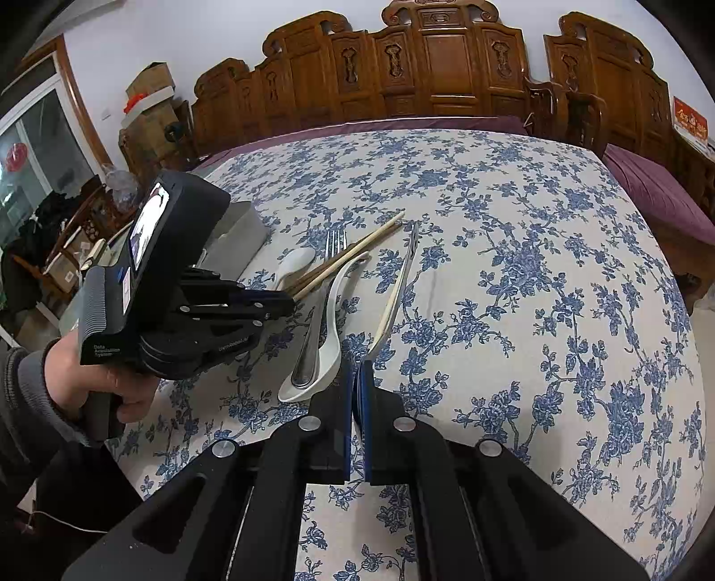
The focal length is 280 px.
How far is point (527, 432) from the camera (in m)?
0.145
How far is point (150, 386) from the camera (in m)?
0.153
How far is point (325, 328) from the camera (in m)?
0.238
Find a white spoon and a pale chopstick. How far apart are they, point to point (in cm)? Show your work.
White spoon: at (296, 259), depth ≈ 29.6 cm
Pale chopstick: at (376, 234), depth ≈ 30.0 cm
Gap across the image ≈ 9.2 cm
Depth gap = 30.0 - 29.6 = 0.4 cm
Distance = √(gap across the image² + depth gap²) = √(9.2² + 0.4²) = 9.2 cm
